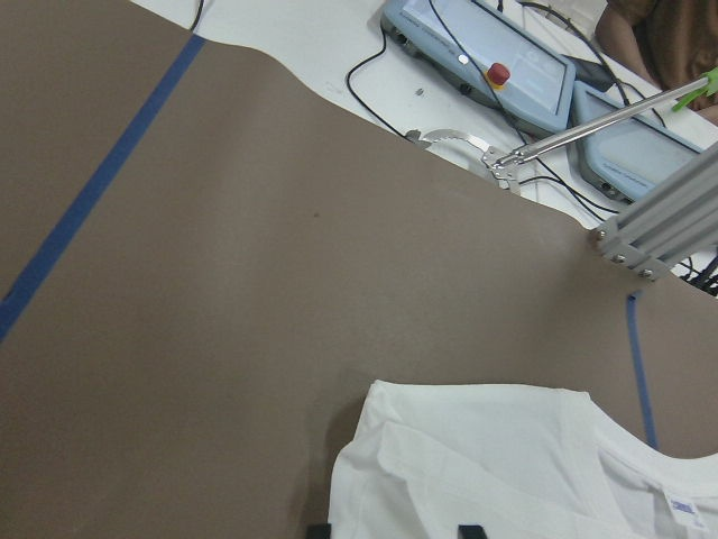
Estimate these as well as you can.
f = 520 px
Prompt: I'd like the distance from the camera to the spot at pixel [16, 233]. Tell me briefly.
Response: The camera sees the spot at pixel [16, 233] at a depth of 26.2 cm.

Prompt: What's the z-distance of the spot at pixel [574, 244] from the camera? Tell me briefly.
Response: The camera sees the spot at pixel [574, 244] at a depth of 50.5 cm.

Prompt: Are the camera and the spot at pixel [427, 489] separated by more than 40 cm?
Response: No.

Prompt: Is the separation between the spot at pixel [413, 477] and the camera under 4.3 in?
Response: No.

